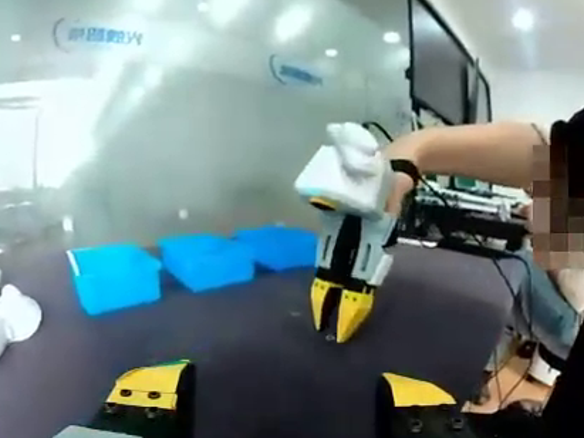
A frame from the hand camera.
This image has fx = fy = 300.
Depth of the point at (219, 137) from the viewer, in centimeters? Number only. 78.5
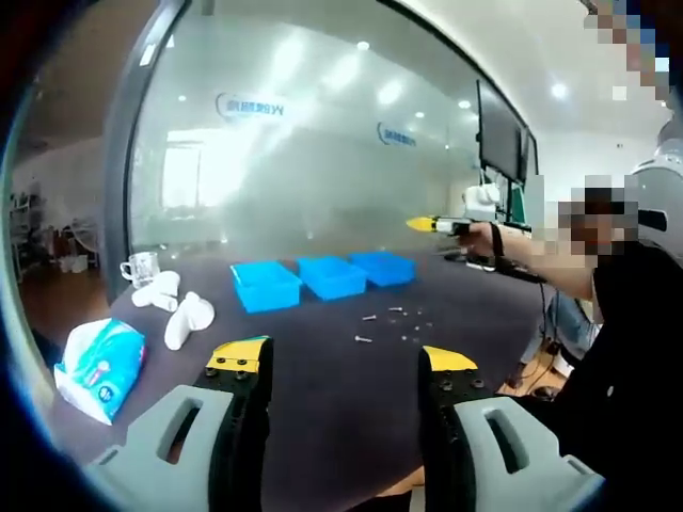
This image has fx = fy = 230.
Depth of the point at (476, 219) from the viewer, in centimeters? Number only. 38.4
